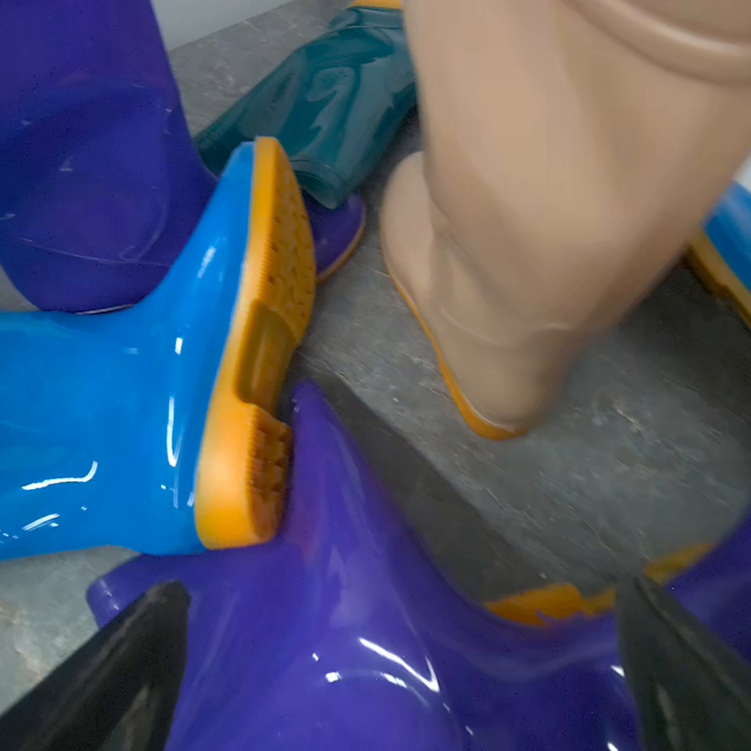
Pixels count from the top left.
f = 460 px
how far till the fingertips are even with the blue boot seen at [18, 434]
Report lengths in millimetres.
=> 147 mm.
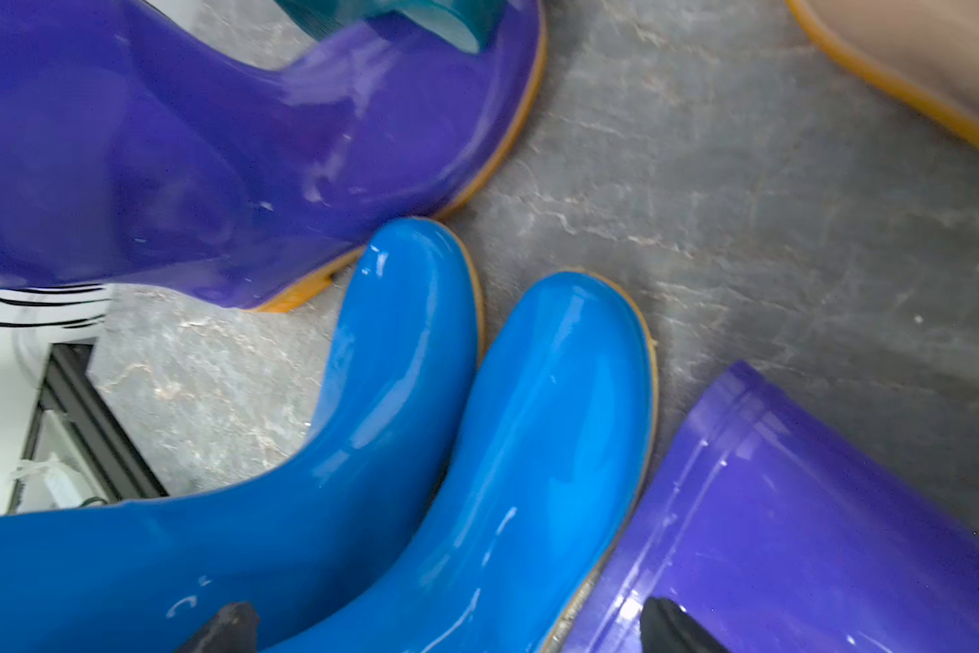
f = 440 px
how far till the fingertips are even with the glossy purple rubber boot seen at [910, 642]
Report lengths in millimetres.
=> 13 mm.
